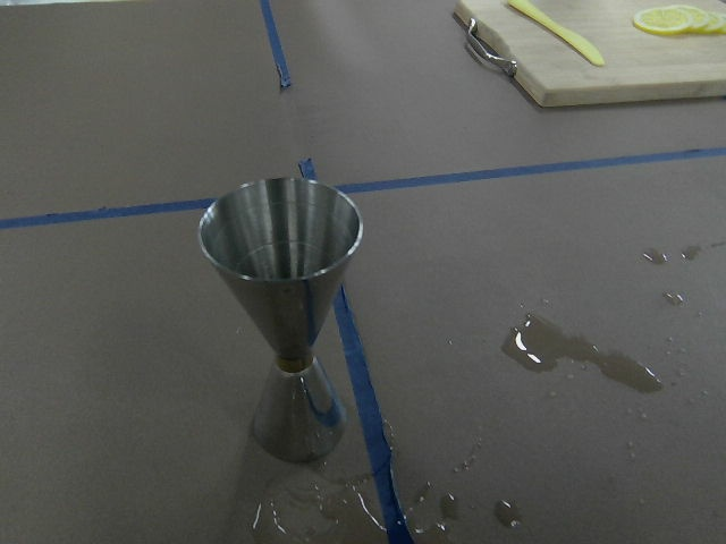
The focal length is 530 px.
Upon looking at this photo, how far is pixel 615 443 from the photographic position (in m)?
0.237

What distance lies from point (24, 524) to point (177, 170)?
0.240 metres

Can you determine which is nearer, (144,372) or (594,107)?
(144,372)

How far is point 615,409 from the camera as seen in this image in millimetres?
249

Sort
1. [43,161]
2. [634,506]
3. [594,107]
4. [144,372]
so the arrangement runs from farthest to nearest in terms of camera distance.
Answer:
1. [594,107]
2. [43,161]
3. [144,372]
4. [634,506]

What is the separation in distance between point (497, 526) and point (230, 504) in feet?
0.351

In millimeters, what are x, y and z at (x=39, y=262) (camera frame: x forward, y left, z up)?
(303, 187, 7)

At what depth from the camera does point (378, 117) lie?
435 mm

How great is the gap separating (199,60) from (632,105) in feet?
1.306

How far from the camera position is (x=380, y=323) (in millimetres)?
281

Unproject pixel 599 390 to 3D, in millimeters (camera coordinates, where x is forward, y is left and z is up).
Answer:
(257, -115, -56)

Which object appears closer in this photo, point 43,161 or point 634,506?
point 634,506

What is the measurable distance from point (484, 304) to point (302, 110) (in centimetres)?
24.1

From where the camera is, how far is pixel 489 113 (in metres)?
0.444

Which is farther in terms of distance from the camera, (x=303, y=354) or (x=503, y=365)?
(x=503, y=365)

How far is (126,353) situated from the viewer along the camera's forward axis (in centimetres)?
26.1

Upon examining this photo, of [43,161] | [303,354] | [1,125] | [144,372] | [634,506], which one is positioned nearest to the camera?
[303,354]

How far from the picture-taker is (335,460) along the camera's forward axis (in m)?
0.227

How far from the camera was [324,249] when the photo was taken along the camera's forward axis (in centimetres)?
17.6

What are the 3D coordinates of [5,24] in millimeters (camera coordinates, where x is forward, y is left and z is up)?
(543, 373, 261)

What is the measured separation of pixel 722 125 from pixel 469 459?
0.398 m

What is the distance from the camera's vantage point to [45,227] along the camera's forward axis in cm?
32.4

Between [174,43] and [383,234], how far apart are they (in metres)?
0.344
